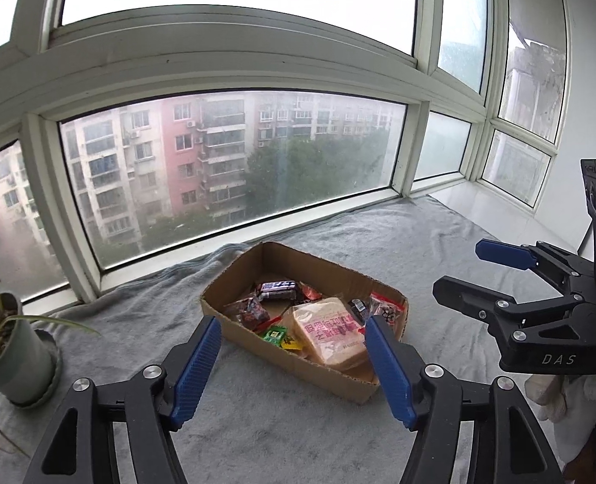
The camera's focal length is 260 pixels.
Is it more than 0.88 m from the camera to the point at (233, 315)? Write 1 for yes and 0 for no.

0

Could you estimate how far the point at (453, 149) is from the camera? (Unit: meters) Round it. Number only.

1.00

Could you estimate how far the point at (257, 203) is from the camera? (Unit: meters) Round it. Number only.

0.54

Please compare the point at (449, 364) and the point at (336, 93) and say which is nearer to the camera.

point at (449, 364)

What's the depth to the point at (200, 226)? (Unit: meters) Round it. Number only.

0.48

Determine the distance from the point at (336, 93) to the point at (449, 364). (Unit: meters) Round it. Number only.

0.55

